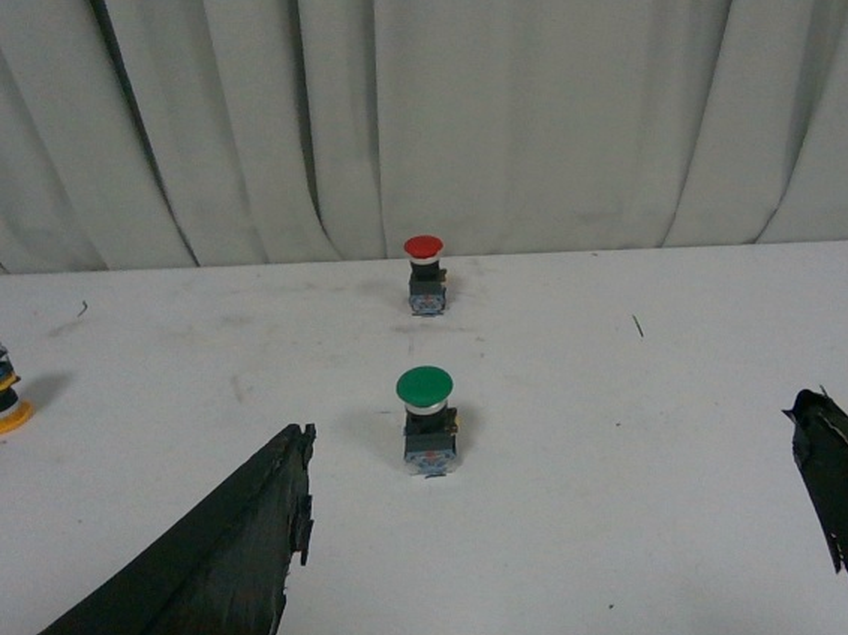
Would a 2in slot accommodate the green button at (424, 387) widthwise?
yes
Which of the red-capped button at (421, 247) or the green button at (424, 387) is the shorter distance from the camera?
green button
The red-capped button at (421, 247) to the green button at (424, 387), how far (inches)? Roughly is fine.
8
